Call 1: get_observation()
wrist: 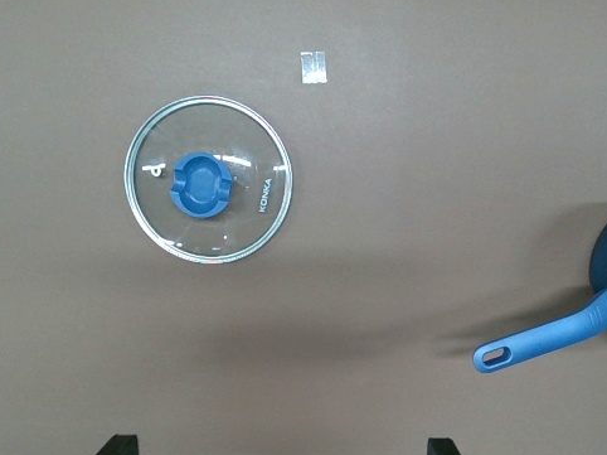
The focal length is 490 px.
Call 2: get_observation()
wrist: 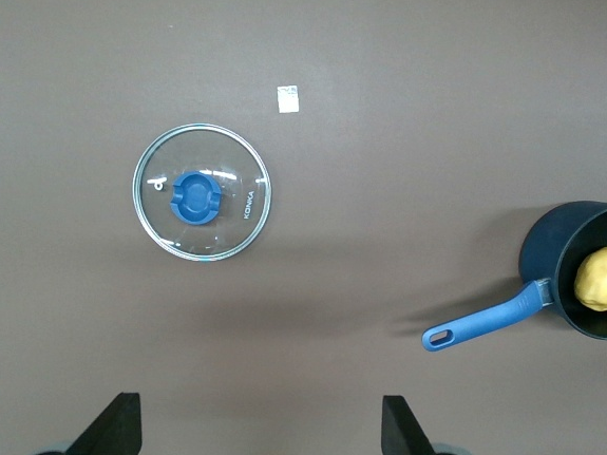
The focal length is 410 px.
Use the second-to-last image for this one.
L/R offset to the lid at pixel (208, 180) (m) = 0.093 left
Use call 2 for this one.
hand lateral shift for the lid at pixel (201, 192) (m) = 0.091 left
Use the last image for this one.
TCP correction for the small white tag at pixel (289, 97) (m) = 0.009 right and 0.216 up
